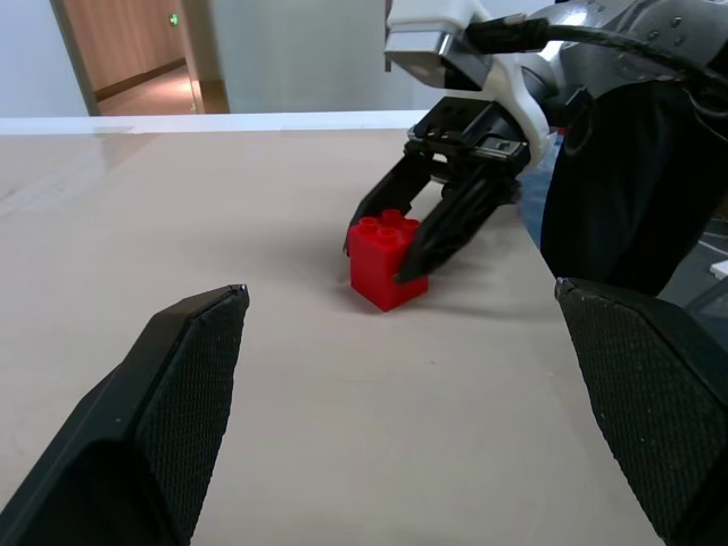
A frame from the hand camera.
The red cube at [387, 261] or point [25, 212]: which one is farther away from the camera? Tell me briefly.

Point [25, 212] is further.

